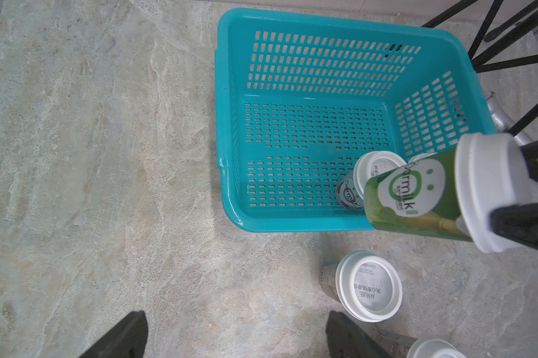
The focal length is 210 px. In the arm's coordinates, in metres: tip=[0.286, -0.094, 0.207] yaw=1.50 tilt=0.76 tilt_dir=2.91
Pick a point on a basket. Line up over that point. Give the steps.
Basket: pixel (221, 98)
Spot straight below the gripper: (217, 282)
Offset right in the picture ≈ -0.004 m
Offset up in the picture ≈ 0.184 m
Picture right, in the arm's axes = (cos(yaw), sin(yaw)) = (cos(1.50), sin(1.50)) = (0.071, 0.997)
Picture up, in the arm's axes = (-sin(yaw), cos(yaw)) = (-0.997, 0.071)
Move = offset right · picture right + offset up · picture up = -0.004 · (0.071, 0.997) + 0.184 · (-0.997, 0.071) = (-0.184, 0.009) m
New position = tip + move = (0.286, -0.094) + (-0.184, 0.009) = (0.102, -0.085) m
Distance to move = √((-0.184)² + 0.009²) = 0.184 m
Lined up already (within 0.02 m)? 0.184 ≥ 0.02, so no
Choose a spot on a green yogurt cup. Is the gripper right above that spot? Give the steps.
Green yogurt cup: pixel (419, 196)
Spot straight below the gripper: (217, 282)
Offset right in the picture ≈ 0.128 m
Offset up in the picture ≈ 0.062 m
Picture right, in the arm's axes = (cos(yaw), sin(yaw)) = (cos(1.50), sin(1.50)) = (0.071, 0.997)
Picture up, in the arm's axes = (-sin(yaw), cos(yaw)) = (-0.997, 0.071)
Move = offset right · picture right + offset up · picture up = 0.128 · (0.071, 0.997) + 0.062 · (-0.997, 0.071) = (-0.053, 0.132) m
New position = tip + move = (0.286, -0.094) + (-0.053, 0.132) = (0.233, 0.038) m
Distance to move = √((-0.053)² + 0.132²) = 0.142 m
Lined up (within 0.02 m)? 0.142 ≥ 0.02, so no
